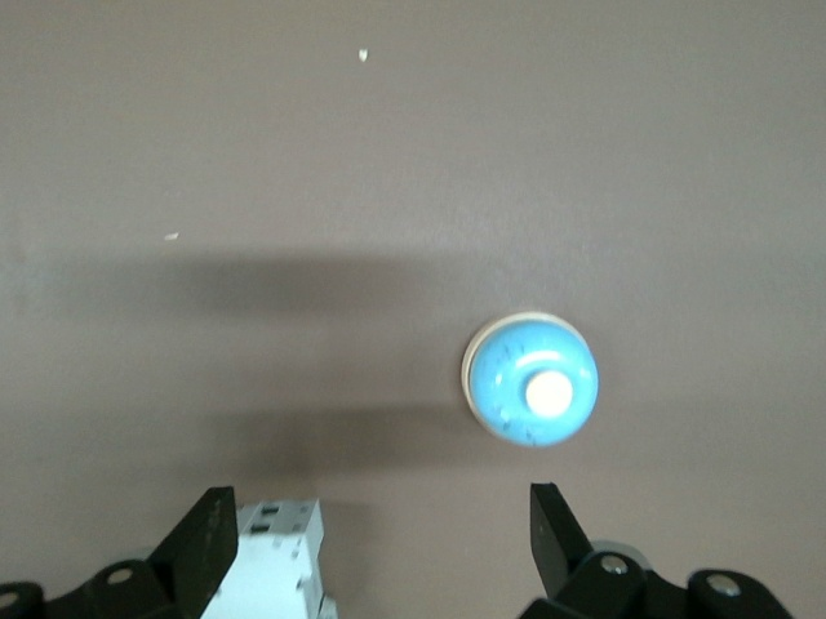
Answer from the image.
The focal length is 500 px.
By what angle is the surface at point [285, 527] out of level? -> 88°
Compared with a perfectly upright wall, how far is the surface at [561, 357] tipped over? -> 60°
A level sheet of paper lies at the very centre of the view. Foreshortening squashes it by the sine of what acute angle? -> 86°
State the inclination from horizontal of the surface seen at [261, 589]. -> 1°
